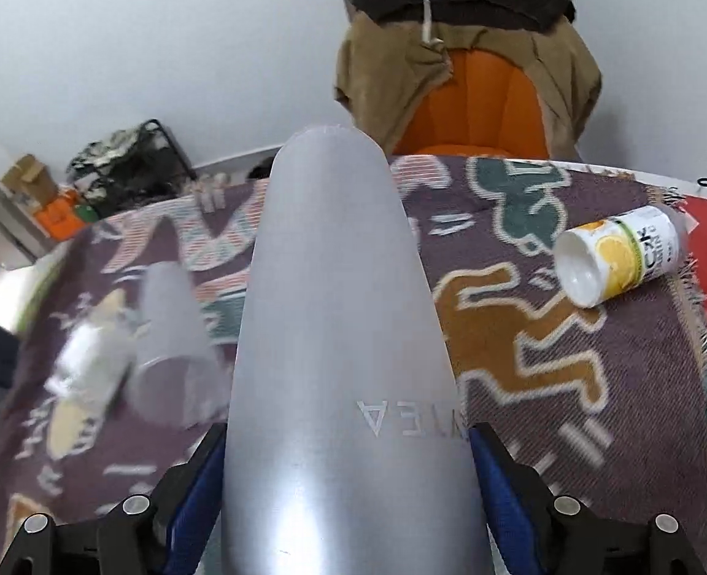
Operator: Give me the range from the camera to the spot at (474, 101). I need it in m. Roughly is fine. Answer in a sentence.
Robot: Seen from the camera, the spot at (474, 101) lies at a depth of 0.82 m.
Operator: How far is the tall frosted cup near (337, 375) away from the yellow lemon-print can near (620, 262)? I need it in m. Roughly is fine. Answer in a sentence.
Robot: Taking depth into account, the tall frosted cup near (337, 375) and the yellow lemon-print can near (620, 262) are 0.25 m apart.
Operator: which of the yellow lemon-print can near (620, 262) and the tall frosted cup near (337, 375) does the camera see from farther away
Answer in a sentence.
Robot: Of the yellow lemon-print can near (620, 262) and the tall frosted cup near (337, 375), the more remote from the camera is the yellow lemon-print can.
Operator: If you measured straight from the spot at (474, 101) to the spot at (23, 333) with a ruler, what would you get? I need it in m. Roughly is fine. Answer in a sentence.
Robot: The spot at (474, 101) and the spot at (23, 333) are 1.00 m apart.
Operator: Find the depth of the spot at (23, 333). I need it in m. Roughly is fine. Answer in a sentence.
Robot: Relative to the camera, the spot at (23, 333) sits at a depth of 0.36 m.
